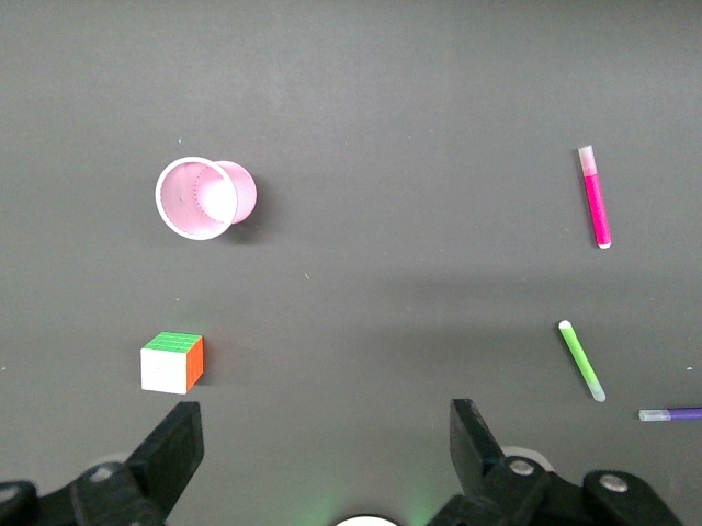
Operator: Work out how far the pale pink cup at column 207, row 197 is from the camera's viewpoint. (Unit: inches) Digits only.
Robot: 21.6
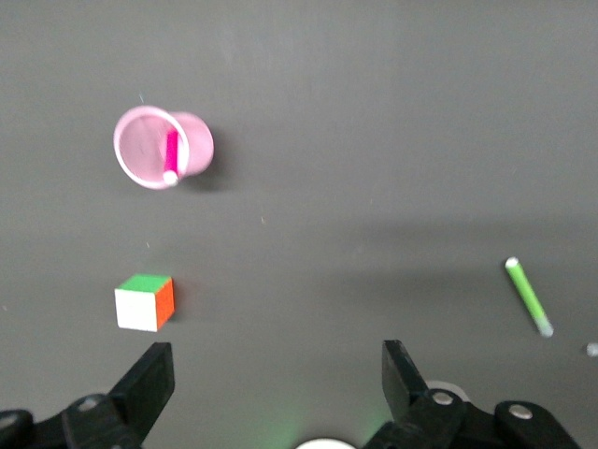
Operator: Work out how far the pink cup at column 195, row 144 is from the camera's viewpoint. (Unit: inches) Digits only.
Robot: 17.7
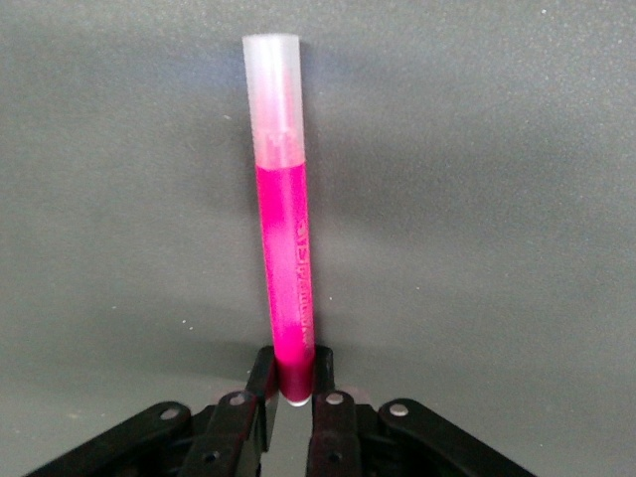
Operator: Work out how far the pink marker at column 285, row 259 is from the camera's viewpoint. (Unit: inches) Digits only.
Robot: 4.9
